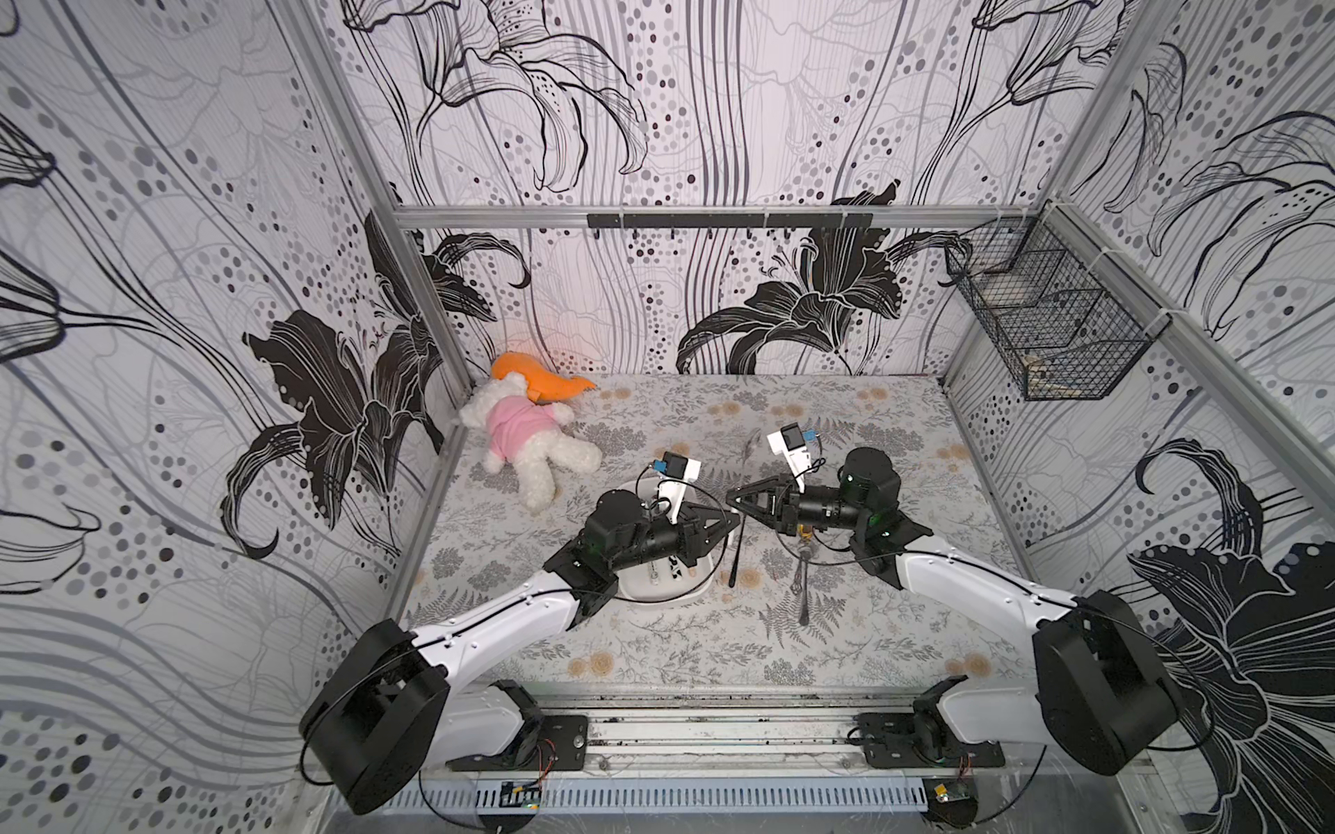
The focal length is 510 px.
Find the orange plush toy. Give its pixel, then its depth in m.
(544, 386), 1.160 m
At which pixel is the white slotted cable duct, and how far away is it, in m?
(840, 794), 0.714 m
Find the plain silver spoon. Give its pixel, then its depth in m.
(806, 550), 0.949 m
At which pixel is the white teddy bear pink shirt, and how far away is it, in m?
(526, 432), 1.030 m
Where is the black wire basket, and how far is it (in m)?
(1053, 306), 0.908 m
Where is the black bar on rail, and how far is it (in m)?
(606, 222), 0.937 m
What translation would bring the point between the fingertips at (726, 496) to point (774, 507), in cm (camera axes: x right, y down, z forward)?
6.3, 0.9, -3.9
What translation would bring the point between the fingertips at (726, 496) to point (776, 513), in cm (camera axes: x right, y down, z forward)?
6.5, 1.8, -3.8
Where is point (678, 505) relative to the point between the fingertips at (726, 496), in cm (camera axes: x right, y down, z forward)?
-7.1, 0.5, -5.7
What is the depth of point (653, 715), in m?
0.780
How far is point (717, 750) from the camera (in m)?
0.752
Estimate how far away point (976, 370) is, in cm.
118.2
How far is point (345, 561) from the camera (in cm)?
84.9
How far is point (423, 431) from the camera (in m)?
1.092
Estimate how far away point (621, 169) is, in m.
0.893
